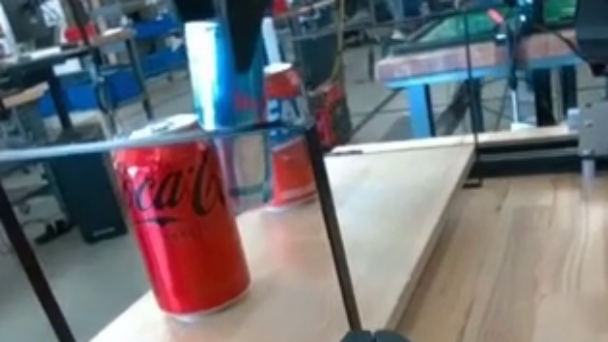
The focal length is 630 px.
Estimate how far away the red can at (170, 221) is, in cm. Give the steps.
True size ≈ 6.0 cm
Edges: (135, 233), (227, 202)
Apparent size = √((227 − 135)² + (233 − 202)²) = 97 px
Distance = focal length × true size ÷ apparent size = 630 × 6.0 ÷ 97 = 39.0 cm
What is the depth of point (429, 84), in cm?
177.2
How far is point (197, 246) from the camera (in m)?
0.392
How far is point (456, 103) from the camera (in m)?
2.071
